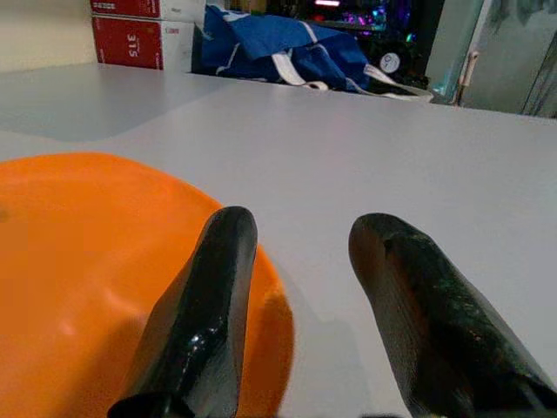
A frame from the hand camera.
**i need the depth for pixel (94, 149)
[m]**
0.30 meters

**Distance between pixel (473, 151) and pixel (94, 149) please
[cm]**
38 centimeters

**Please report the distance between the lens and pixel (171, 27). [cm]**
75 centimeters

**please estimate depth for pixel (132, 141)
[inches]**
13 inches

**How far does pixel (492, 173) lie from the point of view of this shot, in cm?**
33 centimeters

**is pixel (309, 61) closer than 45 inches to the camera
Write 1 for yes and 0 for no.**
1

